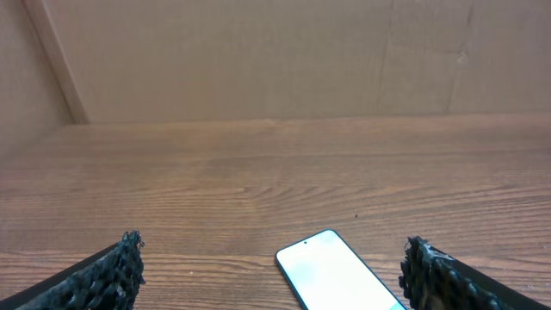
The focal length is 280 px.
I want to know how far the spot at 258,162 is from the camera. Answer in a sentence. I'd say 466 mm.
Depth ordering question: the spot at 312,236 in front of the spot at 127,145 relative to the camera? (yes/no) yes
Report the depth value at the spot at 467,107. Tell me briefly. Looks like 585 mm.
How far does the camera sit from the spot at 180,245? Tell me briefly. Somewhere near 319 mm.
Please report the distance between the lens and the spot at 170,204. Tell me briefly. 383 mm.
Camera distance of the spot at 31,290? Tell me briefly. Depth: 60 mm.
